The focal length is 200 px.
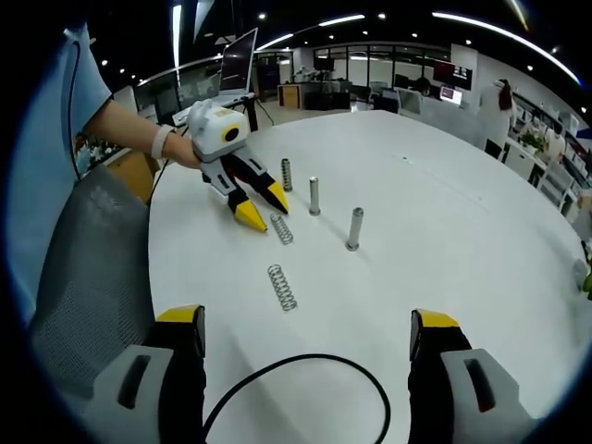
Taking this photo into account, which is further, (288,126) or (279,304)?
(288,126)

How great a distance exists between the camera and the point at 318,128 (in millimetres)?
629

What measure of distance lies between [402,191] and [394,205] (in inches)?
2.27

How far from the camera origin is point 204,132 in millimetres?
206

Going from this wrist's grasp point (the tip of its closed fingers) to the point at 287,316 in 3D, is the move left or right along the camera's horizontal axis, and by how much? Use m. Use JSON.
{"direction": "left", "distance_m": 0.020}

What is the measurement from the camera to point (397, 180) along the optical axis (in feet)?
1.16

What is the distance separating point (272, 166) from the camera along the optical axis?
415 millimetres

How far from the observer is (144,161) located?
1485 mm

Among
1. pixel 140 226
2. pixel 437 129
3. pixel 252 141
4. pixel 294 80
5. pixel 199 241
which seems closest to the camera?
pixel 199 241

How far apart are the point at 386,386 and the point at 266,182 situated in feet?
0.94

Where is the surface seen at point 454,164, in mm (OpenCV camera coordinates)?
(446, -185, 433)

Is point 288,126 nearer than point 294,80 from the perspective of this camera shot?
Yes

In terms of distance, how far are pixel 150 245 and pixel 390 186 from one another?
448mm

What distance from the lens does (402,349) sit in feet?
0.47

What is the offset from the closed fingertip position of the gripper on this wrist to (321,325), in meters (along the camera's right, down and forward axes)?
(0.013, 0.034, 0.047)

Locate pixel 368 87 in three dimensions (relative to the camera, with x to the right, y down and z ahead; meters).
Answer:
(1.780, -3.819, 4.189)

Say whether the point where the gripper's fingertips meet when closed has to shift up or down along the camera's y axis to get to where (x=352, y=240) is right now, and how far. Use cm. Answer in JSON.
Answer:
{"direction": "up", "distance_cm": 4.5}

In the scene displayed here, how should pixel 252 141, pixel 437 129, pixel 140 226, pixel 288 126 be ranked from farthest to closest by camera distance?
pixel 437 129, pixel 288 126, pixel 252 141, pixel 140 226

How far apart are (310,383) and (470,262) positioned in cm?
25.8

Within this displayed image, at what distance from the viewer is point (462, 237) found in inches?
9.35

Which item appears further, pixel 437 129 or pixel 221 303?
pixel 437 129

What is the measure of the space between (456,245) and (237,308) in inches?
12.05

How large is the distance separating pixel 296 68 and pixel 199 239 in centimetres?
608.1

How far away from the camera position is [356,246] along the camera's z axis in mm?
237

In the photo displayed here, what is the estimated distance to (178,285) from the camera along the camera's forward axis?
0.21 meters

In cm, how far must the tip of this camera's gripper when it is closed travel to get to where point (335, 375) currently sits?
7.3

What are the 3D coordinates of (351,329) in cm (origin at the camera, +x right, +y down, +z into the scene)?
(4.6, 9.9, 16.6)
